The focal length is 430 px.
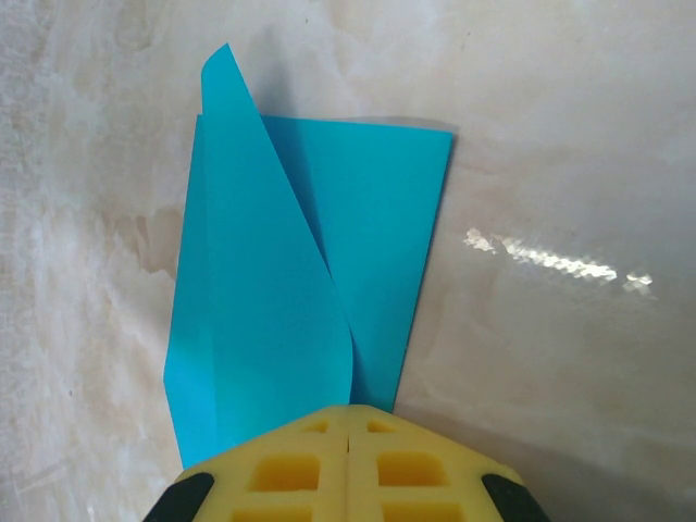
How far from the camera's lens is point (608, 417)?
2.59 inches

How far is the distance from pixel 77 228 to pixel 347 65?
17.8cm

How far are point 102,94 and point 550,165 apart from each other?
0.639 ft

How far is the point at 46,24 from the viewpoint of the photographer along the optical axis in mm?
240

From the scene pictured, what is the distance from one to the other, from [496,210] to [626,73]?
0.028 m

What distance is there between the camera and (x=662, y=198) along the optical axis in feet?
0.201

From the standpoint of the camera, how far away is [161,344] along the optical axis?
15.6 centimetres

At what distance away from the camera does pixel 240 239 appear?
10.9 centimetres

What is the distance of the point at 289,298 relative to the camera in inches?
4.02

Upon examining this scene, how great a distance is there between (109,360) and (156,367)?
45 mm

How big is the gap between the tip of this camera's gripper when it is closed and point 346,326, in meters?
0.022

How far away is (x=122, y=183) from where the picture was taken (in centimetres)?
17.6

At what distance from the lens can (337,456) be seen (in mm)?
68

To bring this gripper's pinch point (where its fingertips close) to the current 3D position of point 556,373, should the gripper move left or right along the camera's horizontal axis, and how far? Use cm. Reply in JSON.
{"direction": "right", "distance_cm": 3.4}

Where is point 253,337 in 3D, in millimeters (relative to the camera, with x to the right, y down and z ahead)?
(-24, 18, 109)

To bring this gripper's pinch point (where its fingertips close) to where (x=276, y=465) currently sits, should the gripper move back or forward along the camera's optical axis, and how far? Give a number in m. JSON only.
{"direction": "back", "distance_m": 0.023}

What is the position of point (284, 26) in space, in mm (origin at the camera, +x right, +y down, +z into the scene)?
(-17, -63, 111)

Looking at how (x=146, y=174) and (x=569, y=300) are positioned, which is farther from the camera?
(x=146, y=174)

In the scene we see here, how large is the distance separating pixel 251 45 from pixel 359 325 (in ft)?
0.280

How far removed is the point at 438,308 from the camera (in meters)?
0.084

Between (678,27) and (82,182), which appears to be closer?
(678,27)

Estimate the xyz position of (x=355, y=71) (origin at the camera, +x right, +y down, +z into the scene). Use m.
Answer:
(0.001, -0.044, 0.097)

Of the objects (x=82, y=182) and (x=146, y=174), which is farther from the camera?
(x=82, y=182)

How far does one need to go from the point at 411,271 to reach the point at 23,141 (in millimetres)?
307

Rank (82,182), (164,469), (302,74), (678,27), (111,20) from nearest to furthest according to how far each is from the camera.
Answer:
(678,27), (302,74), (164,469), (111,20), (82,182)

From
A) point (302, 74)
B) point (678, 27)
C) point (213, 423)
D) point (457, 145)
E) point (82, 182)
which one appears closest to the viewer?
point (678, 27)

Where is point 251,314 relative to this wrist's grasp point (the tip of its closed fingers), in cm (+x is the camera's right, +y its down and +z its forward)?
(-2.5, -2.3, 1.6)
